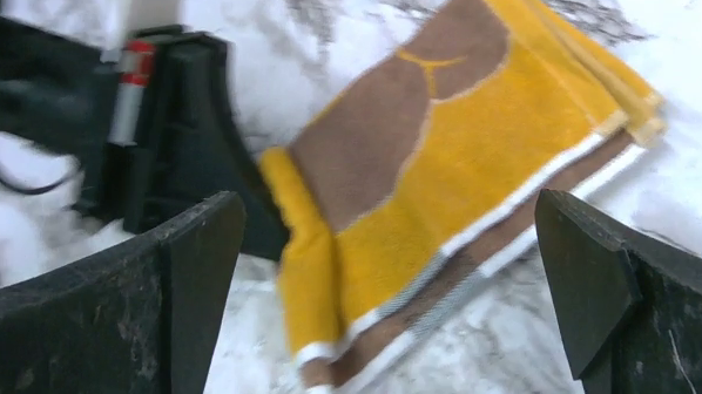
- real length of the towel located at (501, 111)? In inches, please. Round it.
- 8 in
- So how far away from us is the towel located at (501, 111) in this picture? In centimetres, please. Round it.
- 26 cm
